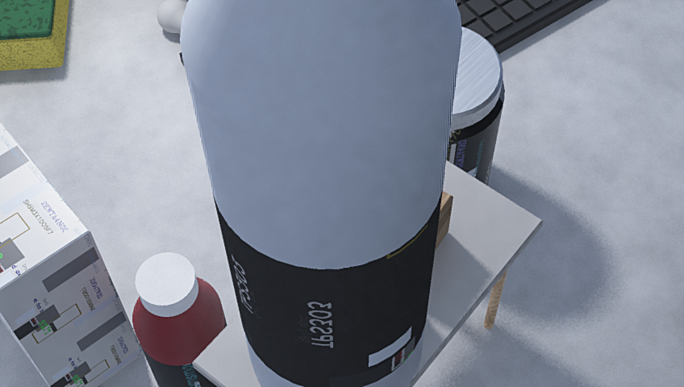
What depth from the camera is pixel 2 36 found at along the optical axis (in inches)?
28.59

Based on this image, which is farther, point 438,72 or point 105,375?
point 105,375

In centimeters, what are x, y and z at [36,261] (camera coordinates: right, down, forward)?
(-14.9, 3.3, 49.9)

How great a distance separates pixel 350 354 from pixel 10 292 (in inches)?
7.14

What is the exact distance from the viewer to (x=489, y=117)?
23.50 inches

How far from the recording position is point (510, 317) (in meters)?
0.646

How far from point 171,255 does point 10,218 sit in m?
0.082

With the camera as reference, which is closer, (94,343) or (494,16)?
(94,343)

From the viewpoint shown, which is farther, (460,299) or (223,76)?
(460,299)

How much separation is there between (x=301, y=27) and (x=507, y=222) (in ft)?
0.970

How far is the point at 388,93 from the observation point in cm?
29.4

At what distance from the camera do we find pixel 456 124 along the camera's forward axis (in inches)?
22.95

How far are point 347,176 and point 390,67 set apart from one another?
1.58 inches

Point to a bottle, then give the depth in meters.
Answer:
[175, 318], 0.521 meters

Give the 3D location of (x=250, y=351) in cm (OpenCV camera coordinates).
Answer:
(-4.3, 7.4, 48.1)

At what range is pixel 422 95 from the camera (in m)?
0.301

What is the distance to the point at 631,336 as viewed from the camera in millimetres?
637

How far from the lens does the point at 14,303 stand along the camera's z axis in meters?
0.507
